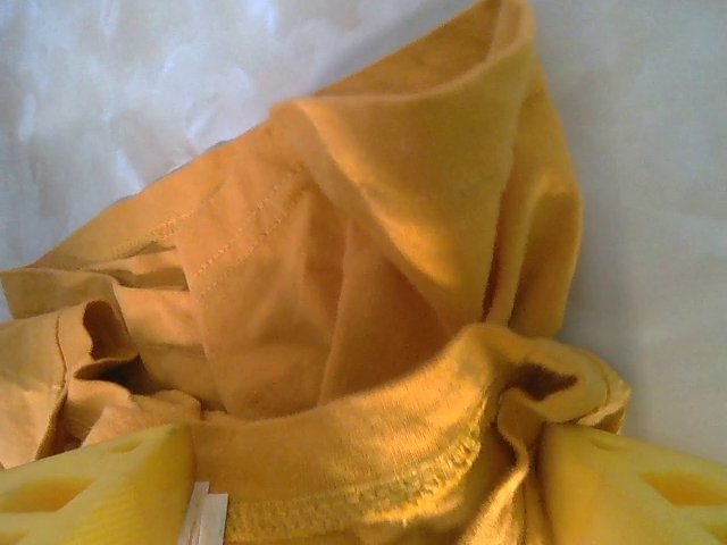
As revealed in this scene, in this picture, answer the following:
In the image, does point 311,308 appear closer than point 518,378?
No

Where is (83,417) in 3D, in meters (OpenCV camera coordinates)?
(-0.099, 0.050, 0.157)

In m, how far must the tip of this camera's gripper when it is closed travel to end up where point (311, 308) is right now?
0.038

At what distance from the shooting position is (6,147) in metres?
0.230

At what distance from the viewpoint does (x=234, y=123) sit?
0.140 metres

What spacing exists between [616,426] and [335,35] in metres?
0.113

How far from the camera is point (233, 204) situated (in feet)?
0.426

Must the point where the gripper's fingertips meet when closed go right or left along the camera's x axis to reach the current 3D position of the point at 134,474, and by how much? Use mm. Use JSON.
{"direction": "left", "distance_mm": 38}

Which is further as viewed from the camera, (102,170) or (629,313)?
(102,170)

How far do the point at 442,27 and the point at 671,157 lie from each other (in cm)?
5.5

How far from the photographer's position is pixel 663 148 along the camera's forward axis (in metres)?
0.082

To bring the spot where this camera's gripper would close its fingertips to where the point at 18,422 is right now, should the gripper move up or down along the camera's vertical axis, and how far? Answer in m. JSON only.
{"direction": "down", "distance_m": 0.021}

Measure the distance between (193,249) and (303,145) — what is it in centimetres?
5.6

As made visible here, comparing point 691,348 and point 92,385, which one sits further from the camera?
point 92,385

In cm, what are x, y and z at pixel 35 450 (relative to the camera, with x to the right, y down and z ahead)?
(-12.4, 6.5, 16.7)

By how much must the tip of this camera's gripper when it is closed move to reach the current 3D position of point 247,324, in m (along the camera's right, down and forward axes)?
(-0.034, -0.022, 0.034)

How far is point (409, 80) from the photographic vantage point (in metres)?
0.104

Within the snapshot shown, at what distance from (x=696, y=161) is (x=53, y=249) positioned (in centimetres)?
24.1

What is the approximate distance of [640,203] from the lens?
0.277 ft

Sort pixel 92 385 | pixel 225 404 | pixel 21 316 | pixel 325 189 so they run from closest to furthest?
1. pixel 325 189
2. pixel 225 404
3. pixel 92 385
4. pixel 21 316

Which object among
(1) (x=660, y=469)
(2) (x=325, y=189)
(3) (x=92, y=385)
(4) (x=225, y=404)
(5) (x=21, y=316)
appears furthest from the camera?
(5) (x=21, y=316)

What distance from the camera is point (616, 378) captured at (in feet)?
0.283

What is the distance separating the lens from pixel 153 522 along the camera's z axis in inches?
3.08

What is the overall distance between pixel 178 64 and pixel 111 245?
76 mm

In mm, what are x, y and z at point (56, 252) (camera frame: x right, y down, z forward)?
(-142, -11, 205)

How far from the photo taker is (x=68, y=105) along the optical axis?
0.193 meters

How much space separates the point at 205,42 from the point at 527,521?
0.161 meters
